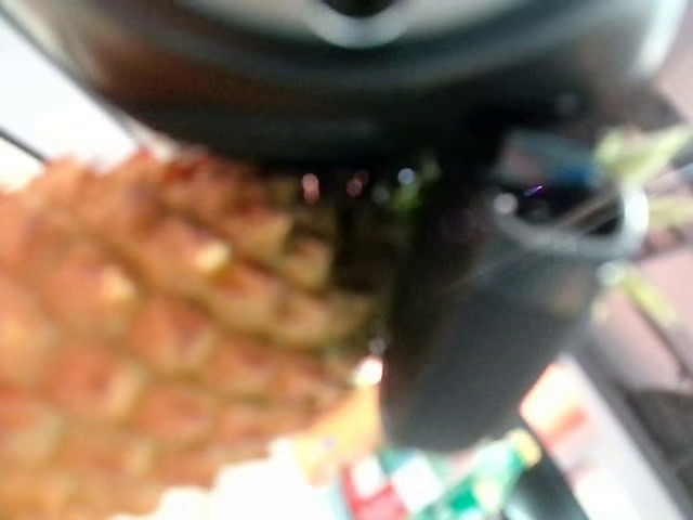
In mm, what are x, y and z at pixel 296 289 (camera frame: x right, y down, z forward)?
(-13, 3, 65)

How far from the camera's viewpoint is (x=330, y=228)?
0.07 m

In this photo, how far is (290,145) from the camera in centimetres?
6.1

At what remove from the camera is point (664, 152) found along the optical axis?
0.456 ft

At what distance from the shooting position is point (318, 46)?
4.6 cm

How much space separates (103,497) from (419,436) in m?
0.07

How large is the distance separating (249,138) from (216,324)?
0.115 feet

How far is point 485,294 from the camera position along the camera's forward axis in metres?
0.05

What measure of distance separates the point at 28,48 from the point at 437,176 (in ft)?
3.06

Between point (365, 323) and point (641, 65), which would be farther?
point (365, 323)

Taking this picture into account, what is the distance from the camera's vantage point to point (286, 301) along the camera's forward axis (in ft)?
0.21

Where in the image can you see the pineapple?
(162, 314)

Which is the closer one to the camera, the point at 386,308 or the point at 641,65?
the point at 641,65

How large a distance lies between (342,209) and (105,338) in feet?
0.17

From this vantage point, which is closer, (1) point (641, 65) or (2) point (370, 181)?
(1) point (641, 65)

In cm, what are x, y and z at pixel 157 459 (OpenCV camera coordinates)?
(-4.1, 3.8, 6.6)

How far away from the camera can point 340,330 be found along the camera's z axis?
0.07m

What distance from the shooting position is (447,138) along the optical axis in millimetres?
60
